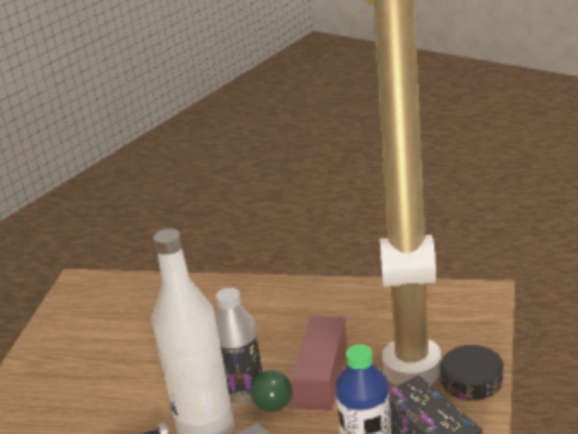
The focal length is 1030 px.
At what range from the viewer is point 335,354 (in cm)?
137.6

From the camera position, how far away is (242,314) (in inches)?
52.64

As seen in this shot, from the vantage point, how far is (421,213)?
4.191 ft

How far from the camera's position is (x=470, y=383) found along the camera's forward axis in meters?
1.325

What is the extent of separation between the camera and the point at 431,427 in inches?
47.58

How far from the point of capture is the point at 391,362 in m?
1.375
